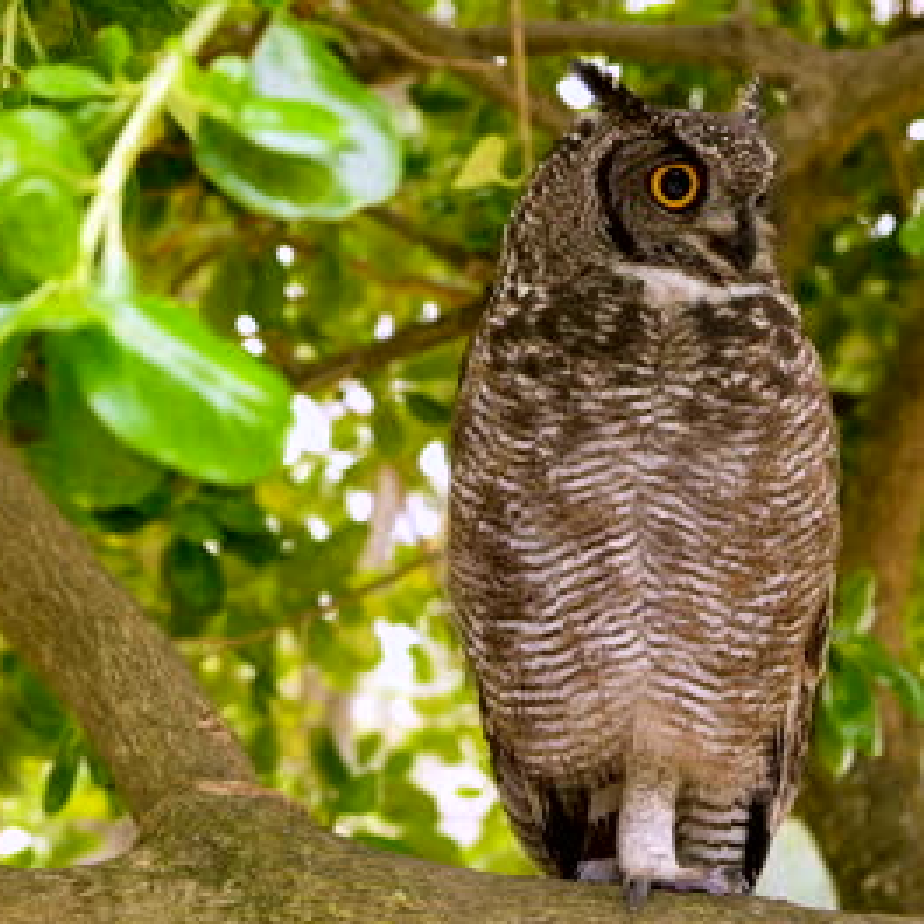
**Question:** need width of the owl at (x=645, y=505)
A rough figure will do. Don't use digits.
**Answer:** twenty centimetres

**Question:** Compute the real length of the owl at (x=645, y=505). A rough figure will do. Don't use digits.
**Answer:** forty-one centimetres

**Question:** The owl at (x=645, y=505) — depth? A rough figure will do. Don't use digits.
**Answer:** one hundred sixty-four centimetres

